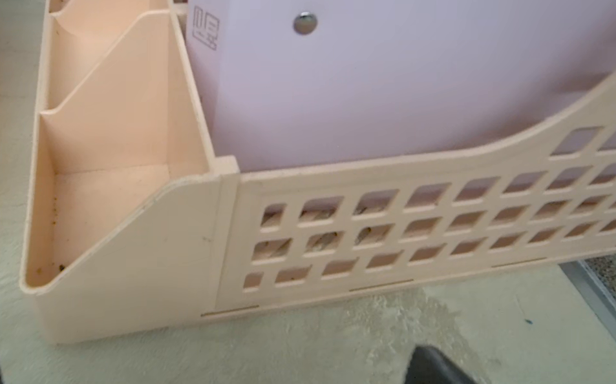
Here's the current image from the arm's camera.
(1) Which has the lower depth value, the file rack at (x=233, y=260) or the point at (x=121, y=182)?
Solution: The file rack at (x=233, y=260).
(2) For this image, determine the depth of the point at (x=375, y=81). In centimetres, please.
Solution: Around 17.5 centimetres.
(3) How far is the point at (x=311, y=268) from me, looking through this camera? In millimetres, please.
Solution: Around 186 millimetres.
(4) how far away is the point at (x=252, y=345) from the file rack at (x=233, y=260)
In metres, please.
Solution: Around 0.052 metres.
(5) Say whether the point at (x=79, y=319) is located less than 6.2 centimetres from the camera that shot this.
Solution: Nope.
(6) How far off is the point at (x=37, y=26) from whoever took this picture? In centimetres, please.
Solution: Around 27.8 centimetres.
